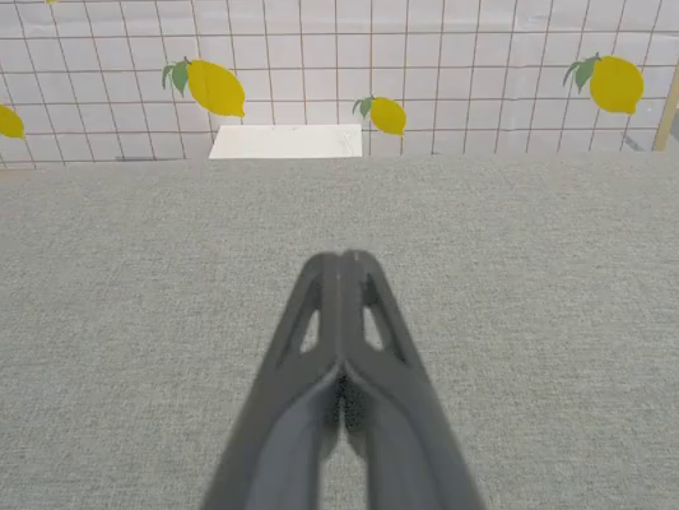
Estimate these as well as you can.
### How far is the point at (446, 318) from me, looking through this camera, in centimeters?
29.1

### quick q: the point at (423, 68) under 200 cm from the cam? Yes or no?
yes

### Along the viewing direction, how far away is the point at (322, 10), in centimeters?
79.4

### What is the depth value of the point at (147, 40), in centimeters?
81.7

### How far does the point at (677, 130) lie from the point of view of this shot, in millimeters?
1069

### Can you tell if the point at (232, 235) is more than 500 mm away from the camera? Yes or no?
no

